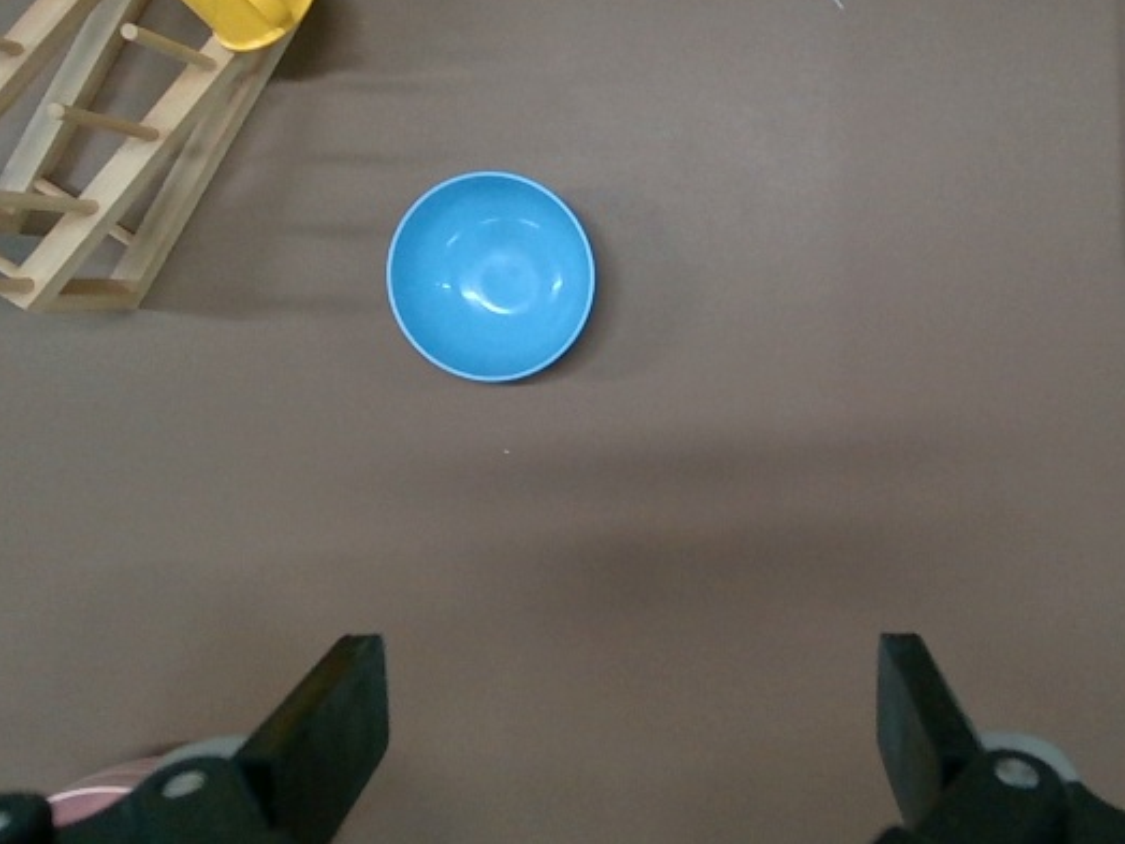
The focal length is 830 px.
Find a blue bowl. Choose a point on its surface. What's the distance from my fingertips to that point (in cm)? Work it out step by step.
Where the fingertips would meet: at (635, 652), depth ~ 16.4 cm
Blue bowl: at (492, 263), depth ~ 56.9 cm
Forward = object depth - fingertip depth = 56.9 - 16.4 = 40.5 cm
Right of the fingertips ~ -12.3 cm
Down from the fingertips ~ -11.4 cm
Total distance = sqrt(forward**2 + right**2 + down**2) = sqrt(40.5**2 + (-12.3)**2 + (-11.4)**2) = 43.8 cm
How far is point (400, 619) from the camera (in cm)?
60.1
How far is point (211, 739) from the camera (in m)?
0.610
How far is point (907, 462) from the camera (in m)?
0.586
